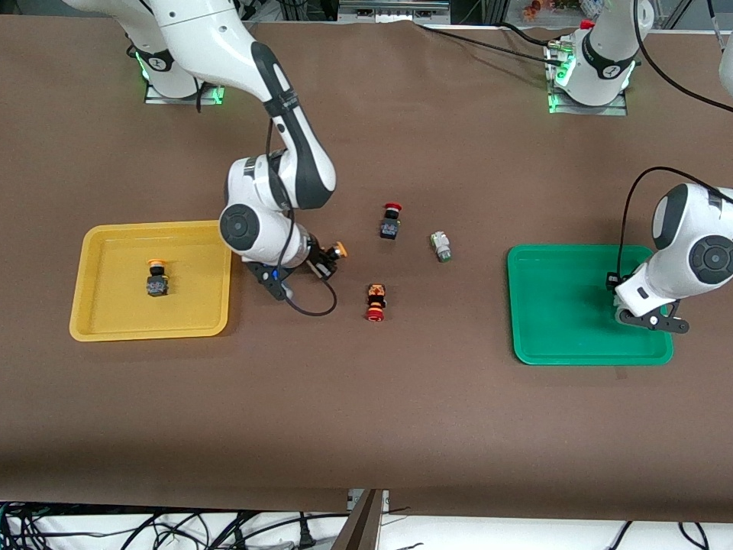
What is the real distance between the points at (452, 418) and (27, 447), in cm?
84.8
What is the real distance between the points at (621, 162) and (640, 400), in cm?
55.6
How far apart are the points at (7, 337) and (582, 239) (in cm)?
127.8
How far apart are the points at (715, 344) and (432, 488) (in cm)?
67.2
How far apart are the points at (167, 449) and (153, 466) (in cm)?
4.0
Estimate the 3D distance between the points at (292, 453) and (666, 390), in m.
0.774
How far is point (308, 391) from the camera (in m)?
1.028
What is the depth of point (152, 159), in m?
1.202
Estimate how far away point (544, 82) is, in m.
1.274
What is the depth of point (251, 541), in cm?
94.0
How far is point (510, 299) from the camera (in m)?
1.067
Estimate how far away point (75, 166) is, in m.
1.196
